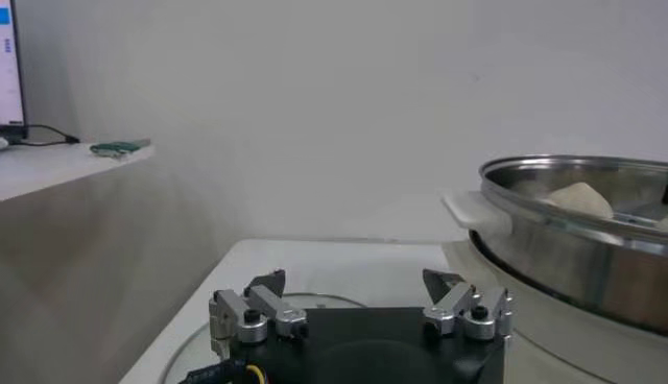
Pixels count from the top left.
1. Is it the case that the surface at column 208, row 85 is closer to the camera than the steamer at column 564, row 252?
No.
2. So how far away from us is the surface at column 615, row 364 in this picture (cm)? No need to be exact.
That's 25 centimeters.
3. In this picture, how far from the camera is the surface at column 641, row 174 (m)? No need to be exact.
It's 0.42 meters away.
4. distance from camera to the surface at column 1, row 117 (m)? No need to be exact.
Estimated at 0.58 meters.
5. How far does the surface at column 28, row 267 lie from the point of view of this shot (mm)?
It's about 784 millimeters away.
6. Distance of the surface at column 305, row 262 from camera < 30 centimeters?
No.
